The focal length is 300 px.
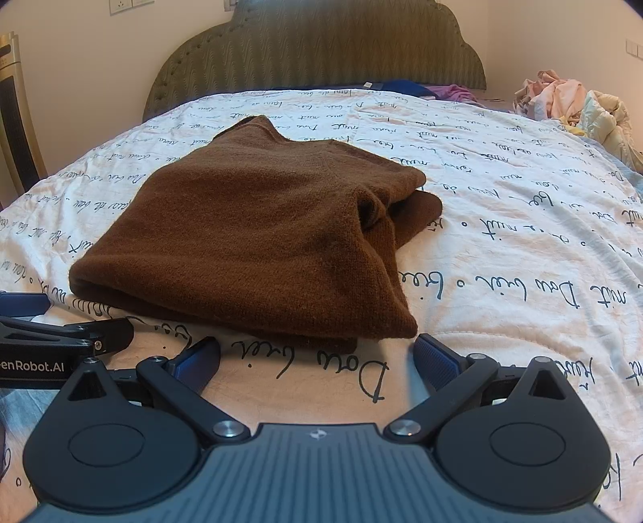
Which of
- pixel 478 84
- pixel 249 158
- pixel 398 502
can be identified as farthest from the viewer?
pixel 478 84

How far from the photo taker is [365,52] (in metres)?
1.141

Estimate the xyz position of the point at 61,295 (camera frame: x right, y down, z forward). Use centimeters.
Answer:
(-18.2, 1.8, 15.6)

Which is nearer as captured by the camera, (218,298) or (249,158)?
(218,298)

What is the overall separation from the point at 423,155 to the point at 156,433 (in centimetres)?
38.1

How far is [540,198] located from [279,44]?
1153 mm

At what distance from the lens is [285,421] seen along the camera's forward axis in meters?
0.112

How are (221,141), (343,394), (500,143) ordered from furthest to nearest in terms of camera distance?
(500,143) > (221,141) > (343,394)

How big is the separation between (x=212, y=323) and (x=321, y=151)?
165mm

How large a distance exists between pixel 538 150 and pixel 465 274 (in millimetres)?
402

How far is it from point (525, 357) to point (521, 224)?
13.9 cm

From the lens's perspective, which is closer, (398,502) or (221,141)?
(398,502)

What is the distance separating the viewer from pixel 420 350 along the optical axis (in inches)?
4.93

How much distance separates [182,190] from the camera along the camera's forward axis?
0.615 ft

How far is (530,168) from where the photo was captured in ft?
1.040

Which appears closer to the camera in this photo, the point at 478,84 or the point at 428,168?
the point at 428,168

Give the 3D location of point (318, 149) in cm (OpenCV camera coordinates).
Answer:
(0.0, -10.4, 24.7)

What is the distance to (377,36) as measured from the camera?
3.647 ft

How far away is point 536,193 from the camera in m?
0.244

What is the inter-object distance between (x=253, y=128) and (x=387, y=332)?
0.884ft

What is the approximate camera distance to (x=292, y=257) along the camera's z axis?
0.459 ft

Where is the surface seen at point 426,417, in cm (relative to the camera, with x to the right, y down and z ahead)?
(2.5, 3.4, 6.0)

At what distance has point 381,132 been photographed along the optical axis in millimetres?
413
